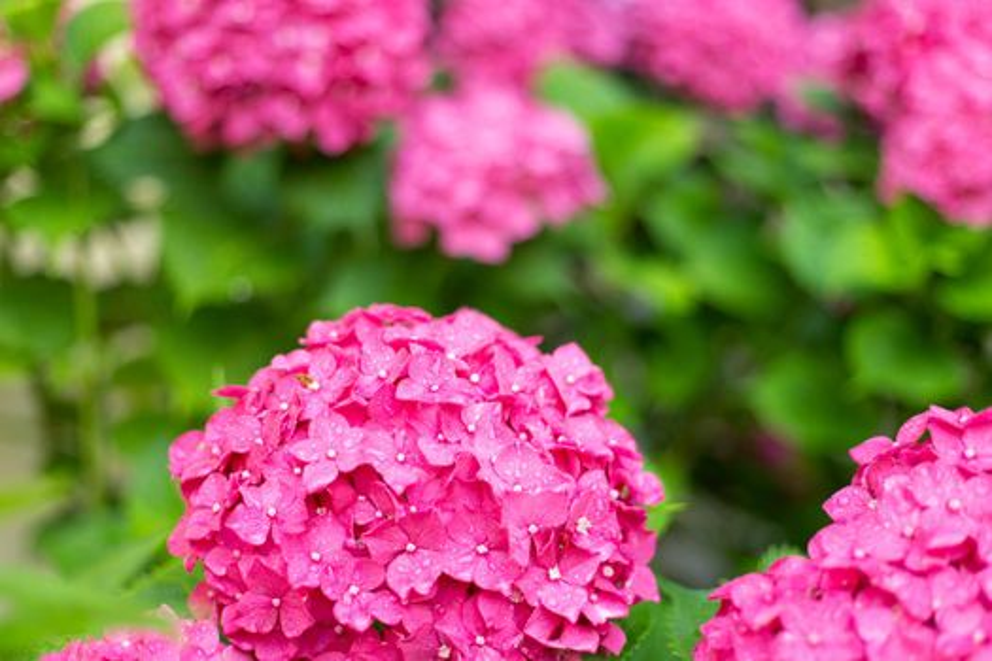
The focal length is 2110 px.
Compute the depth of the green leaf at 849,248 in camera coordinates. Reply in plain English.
4.1 ft, roughly.
